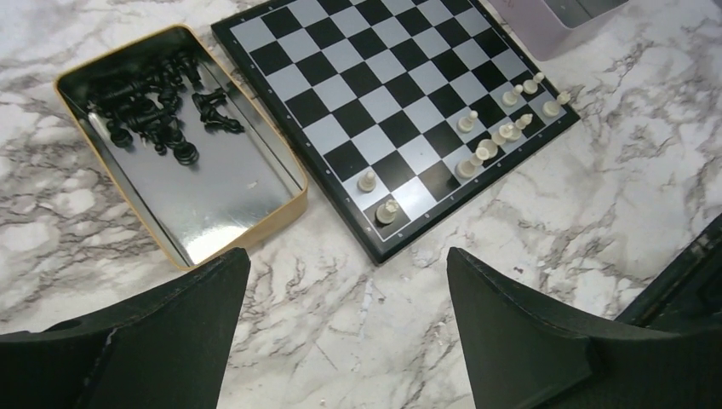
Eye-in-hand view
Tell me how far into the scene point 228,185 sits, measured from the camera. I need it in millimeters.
About 327 millimeters from the camera.

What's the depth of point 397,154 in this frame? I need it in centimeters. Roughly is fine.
It's about 35 centimeters away.

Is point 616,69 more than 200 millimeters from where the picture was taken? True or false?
true

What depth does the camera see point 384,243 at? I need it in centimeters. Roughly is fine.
The camera is 32 centimeters from point 384,243.

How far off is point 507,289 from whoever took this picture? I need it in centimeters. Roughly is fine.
Around 10 centimeters.

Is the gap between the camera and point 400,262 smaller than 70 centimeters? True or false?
true

